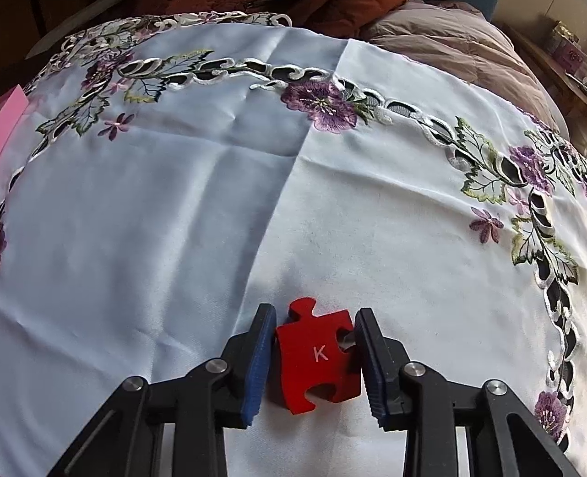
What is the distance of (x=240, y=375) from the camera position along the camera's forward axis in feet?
0.249

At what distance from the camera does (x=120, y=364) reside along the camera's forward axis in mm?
100

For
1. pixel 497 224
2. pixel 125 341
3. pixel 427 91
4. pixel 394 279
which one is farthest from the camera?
pixel 427 91

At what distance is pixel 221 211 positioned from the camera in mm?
139

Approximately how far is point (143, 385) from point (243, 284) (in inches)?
2.57

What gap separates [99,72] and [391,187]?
29.5cm

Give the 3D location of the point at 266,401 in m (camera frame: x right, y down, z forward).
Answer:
(-0.012, 0.067, 0.102)

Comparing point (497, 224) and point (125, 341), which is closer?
point (125, 341)

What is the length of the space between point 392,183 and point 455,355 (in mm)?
105

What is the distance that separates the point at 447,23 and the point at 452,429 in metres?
0.543

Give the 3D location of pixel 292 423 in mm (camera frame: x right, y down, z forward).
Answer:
(-2, 76, 98)

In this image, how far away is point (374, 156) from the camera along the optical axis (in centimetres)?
16.7

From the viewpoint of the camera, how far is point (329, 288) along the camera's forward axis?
128 millimetres

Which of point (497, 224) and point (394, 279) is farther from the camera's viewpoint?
point (497, 224)

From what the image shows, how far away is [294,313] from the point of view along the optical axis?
0.116 meters

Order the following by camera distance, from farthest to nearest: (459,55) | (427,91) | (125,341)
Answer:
(459,55)
(427,91)
(125,341)

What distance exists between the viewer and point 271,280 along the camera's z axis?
0.126 meters

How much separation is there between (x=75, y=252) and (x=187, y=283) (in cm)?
7.1

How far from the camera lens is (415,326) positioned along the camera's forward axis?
0.403 ft

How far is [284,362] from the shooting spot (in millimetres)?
102

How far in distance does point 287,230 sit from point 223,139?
7.3 cm

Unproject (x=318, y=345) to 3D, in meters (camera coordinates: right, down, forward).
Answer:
(0.009, 0.042, 0.105)

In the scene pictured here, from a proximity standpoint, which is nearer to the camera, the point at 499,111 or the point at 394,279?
the point at 394,279
